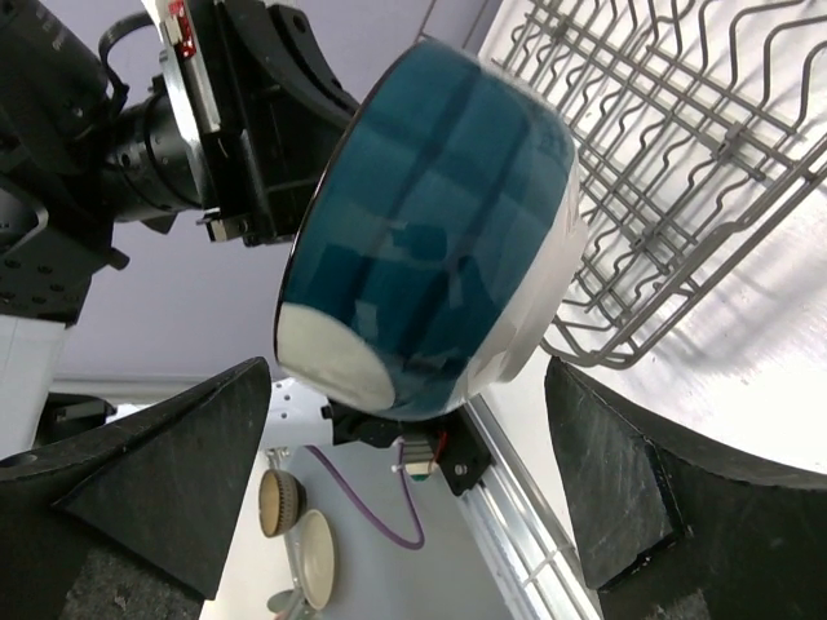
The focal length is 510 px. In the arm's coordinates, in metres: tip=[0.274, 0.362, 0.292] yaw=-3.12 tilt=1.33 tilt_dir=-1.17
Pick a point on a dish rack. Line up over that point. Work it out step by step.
Dish rack: pixel (672, 155)
Where the gripper would land: (810, 401)
Error right in the image ≈ -0.056 m
Error up in the image ≈ 0.187 m
Image right, in the arm's axes = (cos(yaw), sin(yaw)) = (cos(-3.12), sin(-3.12)) = (-1.000, -0.022)
Image up, in the arm's axes = (-sin(yaw), cos(yaw)) = (0.022, -1.000)
Move = error right × image right + error up × image up = -0.056 × (-1.000, -0.022) + 0.187 × (0.022, -1.000) = (0.060, -0.186) m
New position = tip + move = (0.274, 0.362) + (0.060, -0.186) = (0.334, 0.176) m
Length of the move = √(0.060² + (-0.186)²) = 0.195 m
Lined up before moving (within 0.02 m)? 0.195 ≥ 0.02, so no
